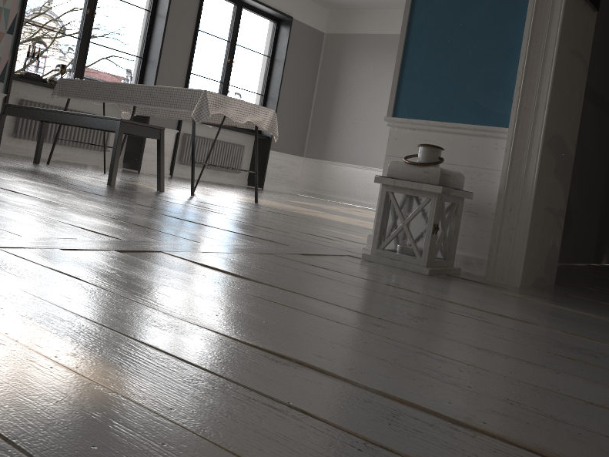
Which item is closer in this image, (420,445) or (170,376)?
(420,445)

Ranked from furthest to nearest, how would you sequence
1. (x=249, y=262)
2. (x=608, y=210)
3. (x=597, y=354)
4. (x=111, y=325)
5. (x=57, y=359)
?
(x=608, y=210) > (x=249, y=262) > (x=597, y=354) > (x=111, y=325) > (x=57, y=359)

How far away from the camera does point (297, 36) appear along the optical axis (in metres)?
10.2

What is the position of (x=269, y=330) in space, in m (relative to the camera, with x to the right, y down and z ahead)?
(-0.06, 0.17, 1.19)

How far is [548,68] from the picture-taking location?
2.52m

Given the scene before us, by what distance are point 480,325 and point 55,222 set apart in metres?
1.35

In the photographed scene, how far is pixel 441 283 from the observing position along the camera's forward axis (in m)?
2.29

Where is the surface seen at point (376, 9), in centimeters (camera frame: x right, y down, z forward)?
(110, -333, 1010)

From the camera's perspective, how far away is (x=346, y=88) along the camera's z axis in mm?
10397

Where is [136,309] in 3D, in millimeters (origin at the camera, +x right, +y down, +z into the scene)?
(-286, 136, 1194)

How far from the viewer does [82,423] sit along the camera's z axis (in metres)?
0.68

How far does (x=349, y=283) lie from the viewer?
1.92 m

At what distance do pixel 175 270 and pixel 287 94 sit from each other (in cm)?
883

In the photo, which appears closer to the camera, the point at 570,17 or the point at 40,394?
the point at 40,394

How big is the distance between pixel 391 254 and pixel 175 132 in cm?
654

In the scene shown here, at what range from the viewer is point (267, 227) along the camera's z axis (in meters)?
3.35

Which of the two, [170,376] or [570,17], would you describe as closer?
[170,376]

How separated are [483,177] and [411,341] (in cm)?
154

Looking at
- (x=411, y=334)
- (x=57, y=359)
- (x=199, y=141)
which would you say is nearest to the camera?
(x=57, y=359)

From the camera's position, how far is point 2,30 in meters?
6.69

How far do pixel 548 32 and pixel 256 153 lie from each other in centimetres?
334

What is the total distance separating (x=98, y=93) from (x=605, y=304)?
448 cm

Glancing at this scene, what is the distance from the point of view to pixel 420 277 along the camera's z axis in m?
2.34
